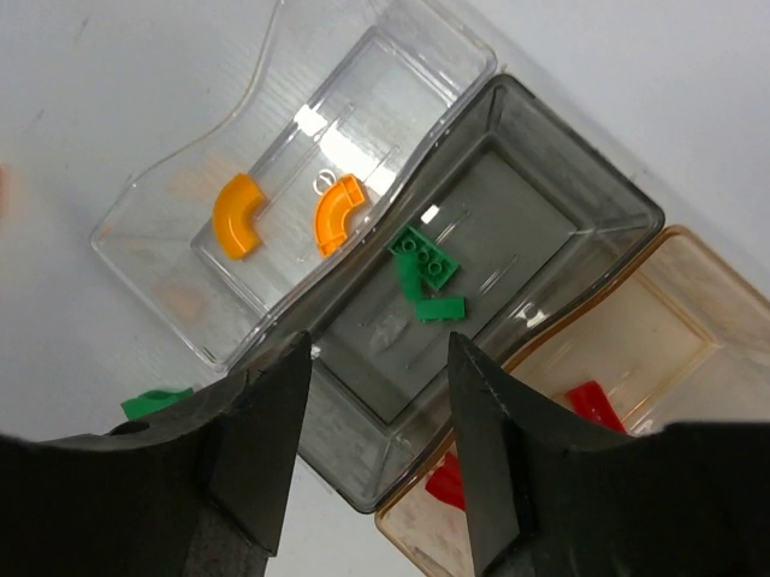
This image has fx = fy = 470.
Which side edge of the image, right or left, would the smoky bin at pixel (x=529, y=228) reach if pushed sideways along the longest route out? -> left
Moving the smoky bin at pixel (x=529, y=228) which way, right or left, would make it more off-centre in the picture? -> right
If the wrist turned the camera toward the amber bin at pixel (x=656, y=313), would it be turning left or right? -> right
